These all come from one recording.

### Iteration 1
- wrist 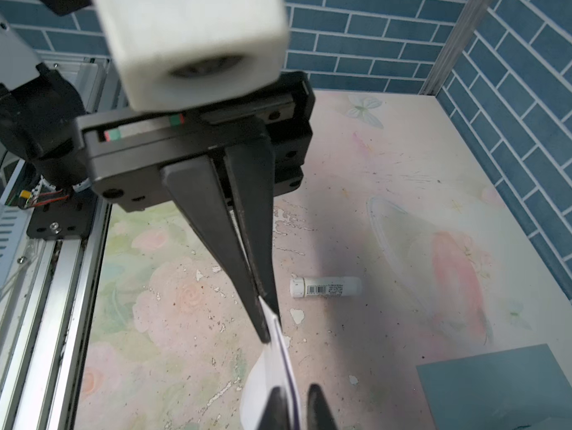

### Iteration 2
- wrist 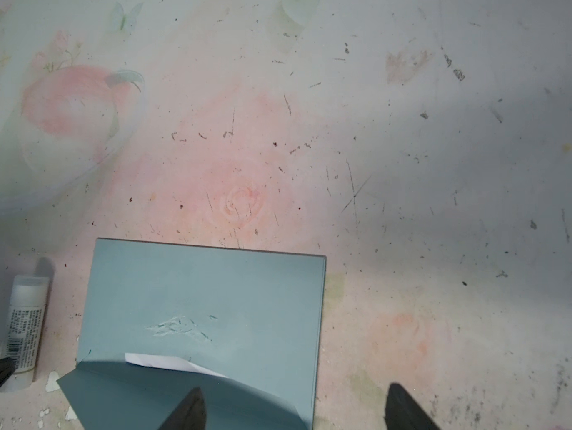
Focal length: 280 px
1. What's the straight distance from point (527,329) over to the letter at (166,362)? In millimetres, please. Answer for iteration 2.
around 249 millimeters
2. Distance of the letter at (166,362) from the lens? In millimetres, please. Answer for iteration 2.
around 222 millimeters
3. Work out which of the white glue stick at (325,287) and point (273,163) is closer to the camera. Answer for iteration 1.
point (273,163)
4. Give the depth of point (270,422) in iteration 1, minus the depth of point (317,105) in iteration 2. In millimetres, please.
-151 millimeters
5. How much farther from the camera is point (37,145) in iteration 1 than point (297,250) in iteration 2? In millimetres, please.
126 millimeters
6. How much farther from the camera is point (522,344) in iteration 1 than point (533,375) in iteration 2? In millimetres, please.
245 millimeters
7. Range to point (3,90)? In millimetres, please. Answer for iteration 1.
around 298 millimeters
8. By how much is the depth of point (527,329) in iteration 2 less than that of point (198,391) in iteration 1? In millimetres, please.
152 millimeters
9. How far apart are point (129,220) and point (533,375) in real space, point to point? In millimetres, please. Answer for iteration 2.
around 316 millimeters
